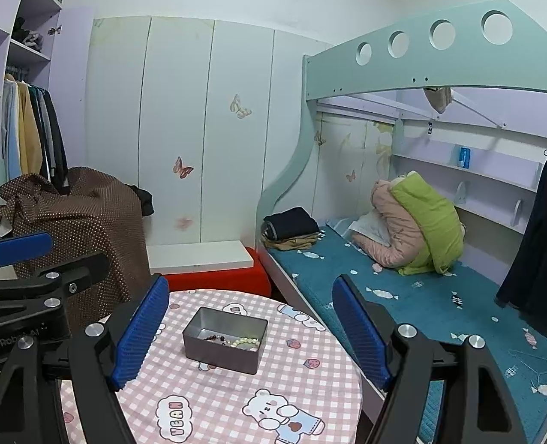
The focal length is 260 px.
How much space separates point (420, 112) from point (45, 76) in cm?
237.3

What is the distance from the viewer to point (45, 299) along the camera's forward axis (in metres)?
0.074

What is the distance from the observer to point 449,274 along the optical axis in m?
1.345

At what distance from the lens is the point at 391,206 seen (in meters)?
1.453

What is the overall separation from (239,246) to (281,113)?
2.932ft

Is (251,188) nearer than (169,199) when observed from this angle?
No

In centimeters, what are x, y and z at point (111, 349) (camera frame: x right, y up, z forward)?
(-5.4, -4.5, 7.0)

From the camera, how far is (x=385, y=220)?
5.026ft

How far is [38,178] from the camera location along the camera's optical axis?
82.8 cm

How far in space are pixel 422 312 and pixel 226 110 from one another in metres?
1.516

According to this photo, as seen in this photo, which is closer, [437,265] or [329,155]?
[437,265]

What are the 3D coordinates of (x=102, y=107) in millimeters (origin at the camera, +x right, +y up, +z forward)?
(-980, 659, 1198)

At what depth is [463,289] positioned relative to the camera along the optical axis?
1173 mm

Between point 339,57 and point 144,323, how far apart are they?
1478mm

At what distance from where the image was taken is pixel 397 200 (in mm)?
1429

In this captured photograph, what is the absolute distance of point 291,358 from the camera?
0.479 m

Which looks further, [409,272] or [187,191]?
[187,191]

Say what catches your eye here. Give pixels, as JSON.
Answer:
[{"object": "dark bead bracelet", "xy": [215, 338]}, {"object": "pale bead bracelet", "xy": [247, 340]}]
